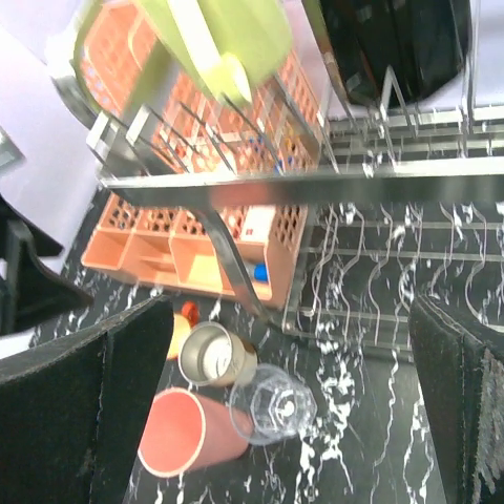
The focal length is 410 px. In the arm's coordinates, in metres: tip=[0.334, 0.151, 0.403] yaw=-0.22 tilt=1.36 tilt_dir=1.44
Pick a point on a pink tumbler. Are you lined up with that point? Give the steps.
Pink tumbler: pixel (190, 435)
Going straight down, the gripper lands at: (429, 409)
Gap right in the image: about -0.290 m
Gap up in the image: about -0.021 m
Image right, in the arm's axes = (cos(yaw), sin(yaw)) = (cos(-0.22), sin(-0.22)) = (0.976, -0.218)
Image up, in the arm's axes = (-sin(yaw), cos(yaw)) = (0.218, 0.976)
Move = gap right * image right + gap up * image up = -0.290 * (0.976, -0.218) + (-0.021) * (0.218, 0.976) = (-0.288, 0.043) m
Target = tip + move = (0.334, 0.151) + (-0.288, 0.043) = (0.046, 0.194) m
Length of the move = sqrt((-0.288)^2 + 0.043^2) = 0.291 m
Lined up (within 0.02 m)? 0.291 >= 0.02, so no
